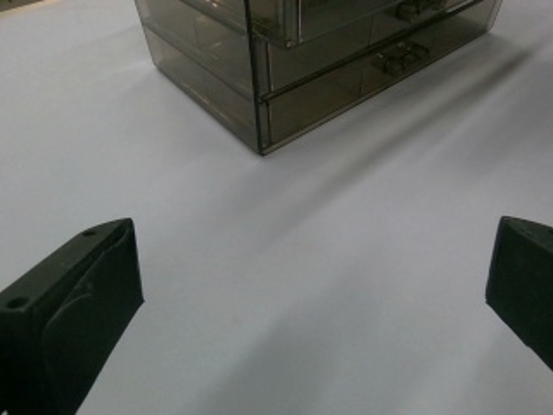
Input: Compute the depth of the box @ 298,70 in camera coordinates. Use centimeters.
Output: about 19.4cm
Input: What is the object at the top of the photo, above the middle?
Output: A see-through, smoky plastic drawer box
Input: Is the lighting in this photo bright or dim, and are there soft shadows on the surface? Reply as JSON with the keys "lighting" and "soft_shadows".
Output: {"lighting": "dim", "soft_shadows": true}
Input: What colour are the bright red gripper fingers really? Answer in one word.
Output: Black
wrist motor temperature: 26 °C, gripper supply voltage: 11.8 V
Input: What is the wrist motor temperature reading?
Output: 26 °C
